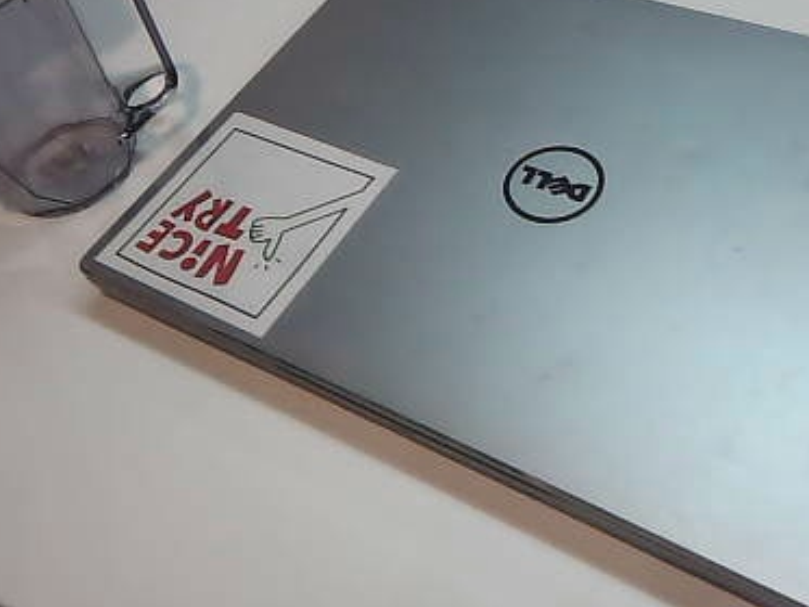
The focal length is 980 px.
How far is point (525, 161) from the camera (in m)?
0.399
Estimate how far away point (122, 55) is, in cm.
51.4
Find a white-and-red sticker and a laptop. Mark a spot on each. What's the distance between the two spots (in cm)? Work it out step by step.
White-and-red sticker: at (239, 230), depth ≈ 40.0 cm
Laptop: at (653, 259), depth ≈ 36.2 cm
Gap in the image plane ≈ 16.4 cm
Depth gap = 40.0 - 36.2 = 3.8 cm
Total distance = sqrt(gap in the image plane^2 + depth gap^2) = sqrt(16.4^2 + 3.8^2) = 16.8 cm
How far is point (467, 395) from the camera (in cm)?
34.0
